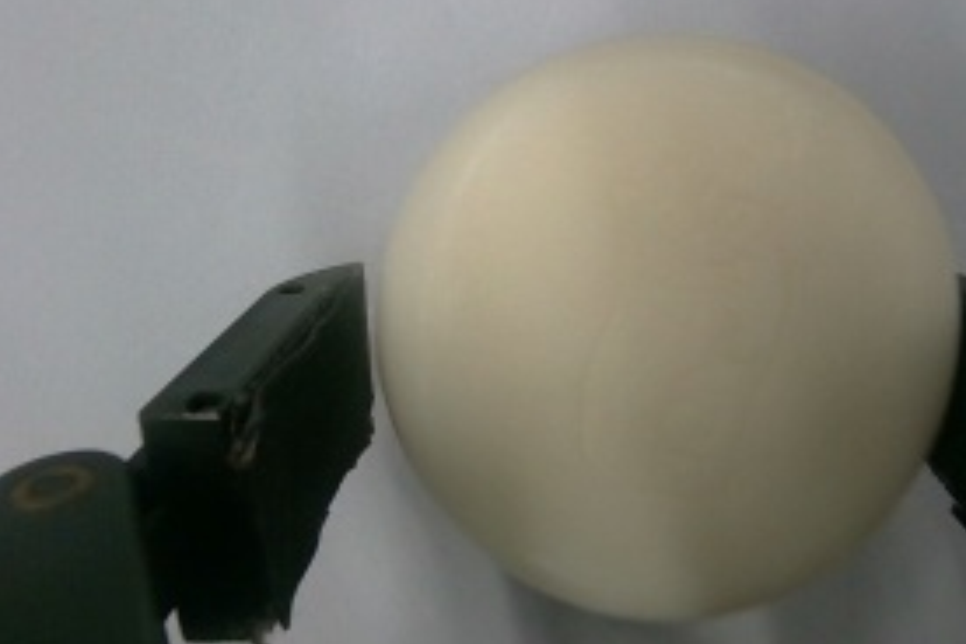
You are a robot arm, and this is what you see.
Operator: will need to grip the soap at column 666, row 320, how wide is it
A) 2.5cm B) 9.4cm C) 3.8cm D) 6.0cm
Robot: D) 6.0cm
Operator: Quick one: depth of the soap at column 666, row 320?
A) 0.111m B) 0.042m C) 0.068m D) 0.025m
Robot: C) 0.068m
